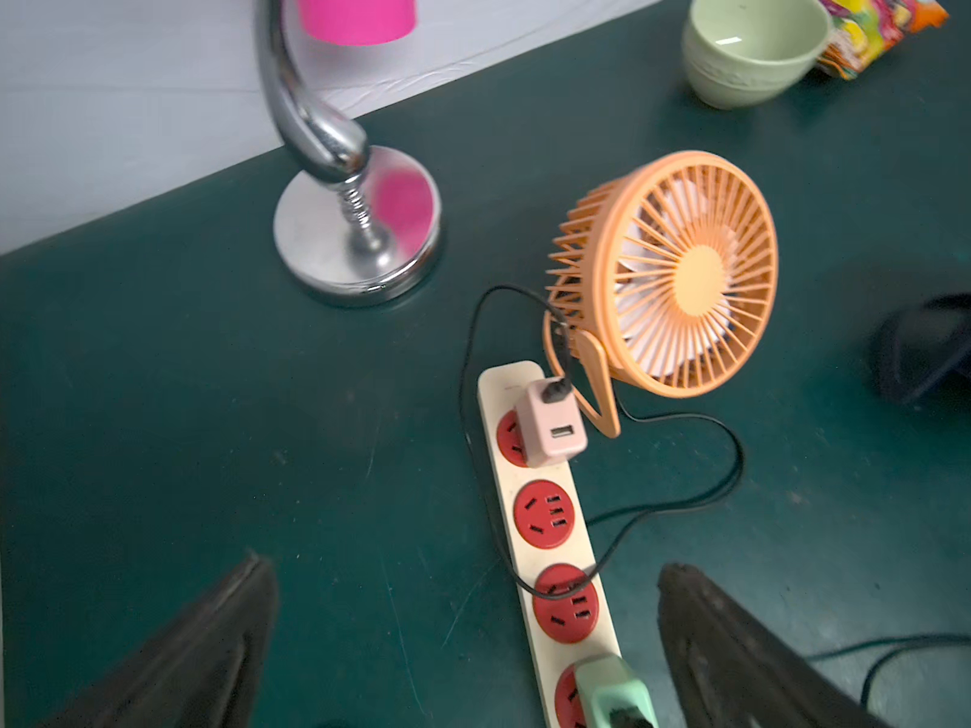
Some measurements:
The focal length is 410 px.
the cream power strip near (567,625) left/right of gripper = right
axial distance tip to the cream power strip near (567,625) (millimetres) = 73
Tool tip up/down in camera frame to the cream power strip near (567,625) = down
